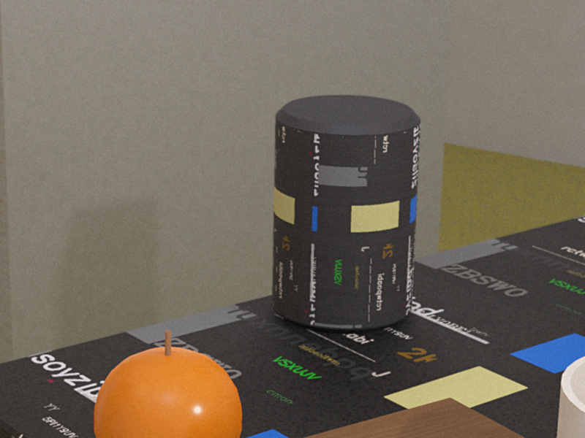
how far the can at [344, 212] from the surface at [6, 203]
a) 68 centimeters b) 41 centimeters c) 114 centimeters
a

how far the surface at [373, 75] from the surface at [463, 145]
a) 112 centimeters b) 197 centimeters
b

how far the surface at [319, 293] from the surface at [91, 244]
a) 207 centimeters b) 70 centimeters c) 121 centimeters d) 41 centimeters
b

how far the surface at [373, 89] from the surface at [351, 244]
a) 42 centimeters b) 87 centimeters c) 126 centimeters d) 60 centimeters
b

Please report the distance between the lens and the surface at [91, 244].
a) 68 centimeters b) 147 centimeters
b

